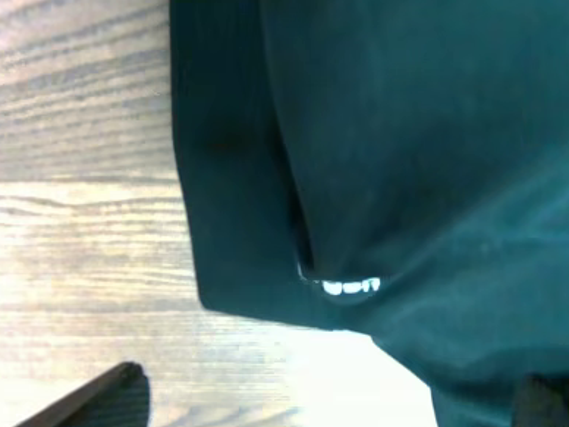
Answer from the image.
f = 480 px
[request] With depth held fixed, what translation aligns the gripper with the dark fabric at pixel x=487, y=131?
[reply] right by 0.056 metres, then up by 0.026 metres
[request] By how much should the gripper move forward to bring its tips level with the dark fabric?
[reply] ~0.097 metres
